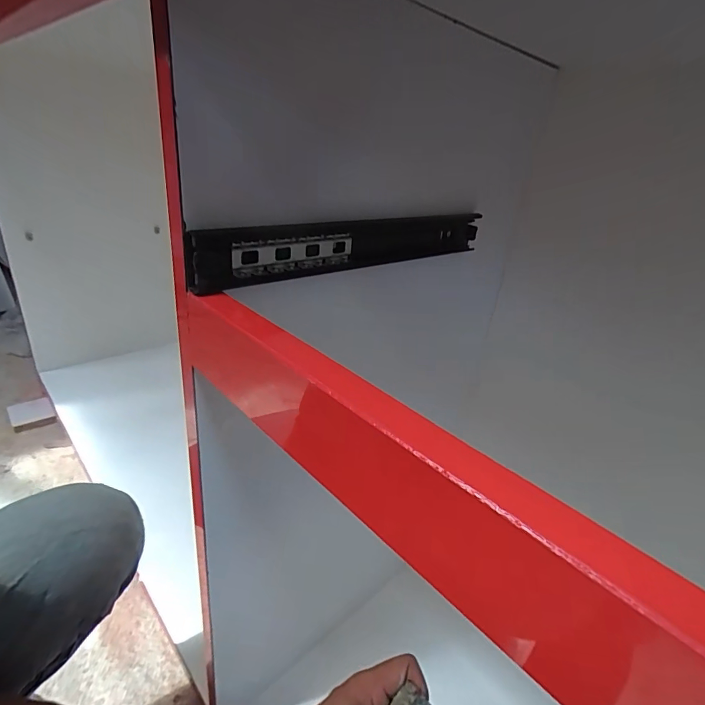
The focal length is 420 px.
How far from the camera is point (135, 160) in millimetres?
861

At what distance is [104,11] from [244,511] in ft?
2.532

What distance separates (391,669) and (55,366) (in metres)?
1.134

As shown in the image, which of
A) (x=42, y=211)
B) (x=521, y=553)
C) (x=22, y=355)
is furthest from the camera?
(x=22, y=355)

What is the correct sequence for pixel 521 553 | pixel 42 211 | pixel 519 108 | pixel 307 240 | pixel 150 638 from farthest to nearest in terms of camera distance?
pixel 42 211
pixel 150 638
pixel 519 108
pixel 307 240
pixel 521 553

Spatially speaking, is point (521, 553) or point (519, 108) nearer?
point (521, 553)

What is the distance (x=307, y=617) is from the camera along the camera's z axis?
57.1 centimetres

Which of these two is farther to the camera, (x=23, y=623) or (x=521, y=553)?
(x=23, y=623)

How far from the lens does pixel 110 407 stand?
3.117 feet

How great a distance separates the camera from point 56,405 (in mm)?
967

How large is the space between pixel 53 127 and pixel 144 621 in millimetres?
934

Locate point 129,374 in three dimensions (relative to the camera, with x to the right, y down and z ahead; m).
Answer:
(-0.562, 0.056, 1.066)

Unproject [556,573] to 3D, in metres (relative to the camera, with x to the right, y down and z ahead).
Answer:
(0.056, 0.061, 0.116)

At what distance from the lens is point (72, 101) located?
2.622ft

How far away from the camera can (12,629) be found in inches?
12.26

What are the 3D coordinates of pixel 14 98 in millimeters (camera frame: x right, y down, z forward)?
(-650, -489, 814)

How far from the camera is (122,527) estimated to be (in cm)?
36.6

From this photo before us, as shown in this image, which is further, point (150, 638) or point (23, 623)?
point (150, 638)

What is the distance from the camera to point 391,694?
0.323 meters

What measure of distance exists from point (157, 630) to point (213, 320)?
0.656 m

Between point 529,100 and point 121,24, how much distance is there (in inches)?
24.40

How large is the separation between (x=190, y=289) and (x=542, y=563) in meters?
0.224

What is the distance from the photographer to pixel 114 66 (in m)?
0.721
